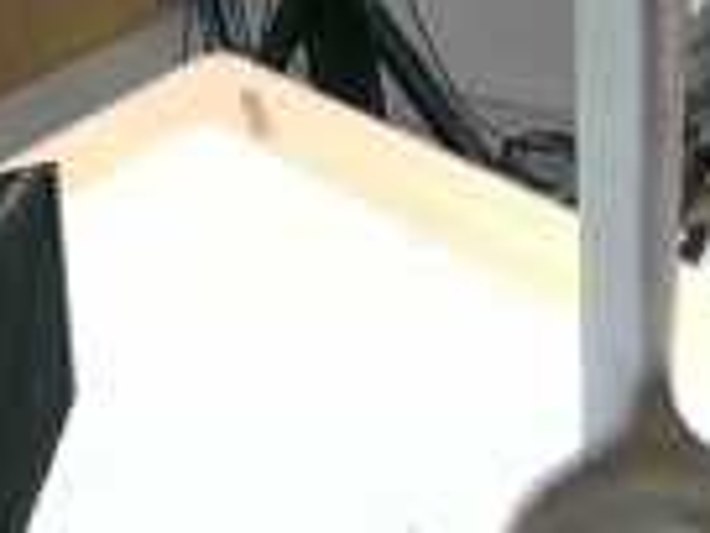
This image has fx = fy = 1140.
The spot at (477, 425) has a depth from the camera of 47.5 cm.
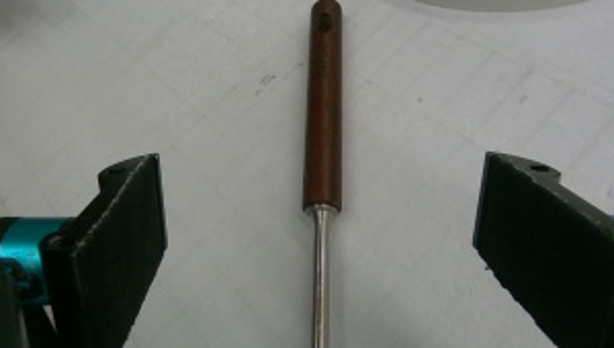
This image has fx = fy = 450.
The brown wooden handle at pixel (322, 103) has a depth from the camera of 21.2 cm.
